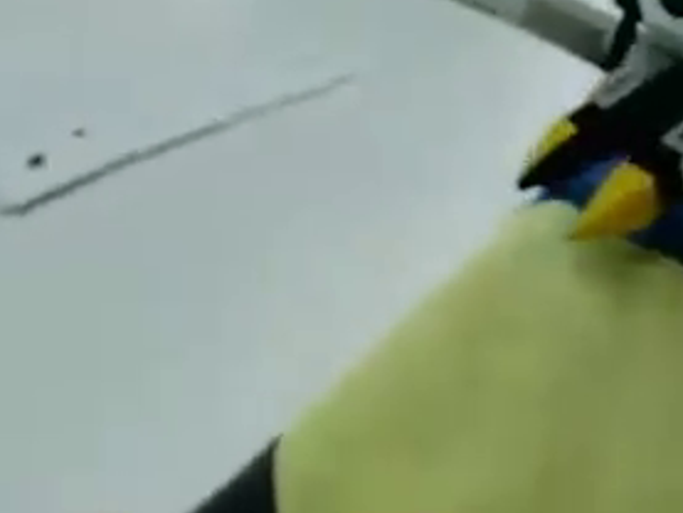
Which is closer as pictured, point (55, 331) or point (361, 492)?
point (361, 492)

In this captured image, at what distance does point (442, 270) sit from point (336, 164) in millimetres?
85

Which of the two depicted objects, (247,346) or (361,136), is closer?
(247,346)

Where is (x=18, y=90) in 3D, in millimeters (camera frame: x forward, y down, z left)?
(279, -114, 200)

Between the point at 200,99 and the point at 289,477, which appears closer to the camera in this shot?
the point at 289,477

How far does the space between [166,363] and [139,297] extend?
3.1 centimetres

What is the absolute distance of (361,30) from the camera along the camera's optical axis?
485 millimetres

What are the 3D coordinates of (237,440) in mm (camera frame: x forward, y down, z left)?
(145, 54, 29)

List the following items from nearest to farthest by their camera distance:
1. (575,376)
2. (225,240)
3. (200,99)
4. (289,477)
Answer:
1. (289,477)
2. (575,376)
3. (225,240)
4. (200,99)

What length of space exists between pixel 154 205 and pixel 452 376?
0.141m

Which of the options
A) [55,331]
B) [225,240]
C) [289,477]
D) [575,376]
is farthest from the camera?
[225,240]

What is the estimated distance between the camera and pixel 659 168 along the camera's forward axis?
0.219 meters

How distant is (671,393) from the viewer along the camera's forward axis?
0.647 ft

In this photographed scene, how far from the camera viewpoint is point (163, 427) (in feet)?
0.463

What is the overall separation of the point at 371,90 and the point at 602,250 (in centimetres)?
19.7

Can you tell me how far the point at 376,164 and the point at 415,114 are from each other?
0.284ft

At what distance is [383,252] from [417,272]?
0.017 meters

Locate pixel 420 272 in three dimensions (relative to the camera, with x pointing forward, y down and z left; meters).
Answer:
(0.222, 0.006, -0.034)

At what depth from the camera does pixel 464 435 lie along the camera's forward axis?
0.155m

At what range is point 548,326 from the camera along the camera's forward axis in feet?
0.663

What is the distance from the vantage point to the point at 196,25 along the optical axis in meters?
0.411

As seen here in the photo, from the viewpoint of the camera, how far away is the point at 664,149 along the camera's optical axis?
22.5 centimetres

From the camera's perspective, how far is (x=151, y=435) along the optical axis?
0.453 feet
